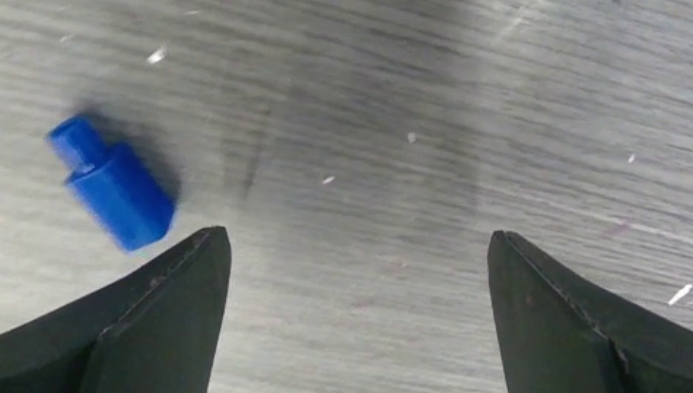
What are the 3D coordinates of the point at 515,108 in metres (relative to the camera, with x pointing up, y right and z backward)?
(0.021, 0.040, -0.147)

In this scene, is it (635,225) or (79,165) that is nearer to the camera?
(79,165)

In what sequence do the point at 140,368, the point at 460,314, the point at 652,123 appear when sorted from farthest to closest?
the point at 460,314 → the point at 652,123 → the point at 140,368

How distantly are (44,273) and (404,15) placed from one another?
11.6 cm

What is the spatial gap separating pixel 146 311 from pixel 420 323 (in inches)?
4.13

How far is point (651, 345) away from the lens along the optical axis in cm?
7.9

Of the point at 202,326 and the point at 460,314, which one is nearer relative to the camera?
the point at 202,326

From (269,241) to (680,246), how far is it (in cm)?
11.3

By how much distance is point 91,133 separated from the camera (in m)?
0.143

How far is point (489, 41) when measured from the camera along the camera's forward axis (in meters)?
0.137

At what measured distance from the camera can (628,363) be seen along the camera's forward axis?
72mm

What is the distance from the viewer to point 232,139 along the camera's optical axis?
0.491 feet

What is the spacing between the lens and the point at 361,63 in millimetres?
139

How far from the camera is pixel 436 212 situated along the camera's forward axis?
0.537ft

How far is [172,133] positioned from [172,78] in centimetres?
1.4

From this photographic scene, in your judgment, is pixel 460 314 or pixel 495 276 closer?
pixel 495 276

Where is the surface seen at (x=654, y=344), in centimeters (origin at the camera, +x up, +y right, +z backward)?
(-1.9, 3.9, -7.9)

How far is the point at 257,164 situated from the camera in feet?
0.504

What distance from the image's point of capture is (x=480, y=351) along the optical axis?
0.194 meters

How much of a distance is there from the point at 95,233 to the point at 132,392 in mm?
80

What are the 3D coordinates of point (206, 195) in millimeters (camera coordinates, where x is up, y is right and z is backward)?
(1, -35, -158)

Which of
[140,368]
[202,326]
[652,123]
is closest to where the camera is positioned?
[140,368]
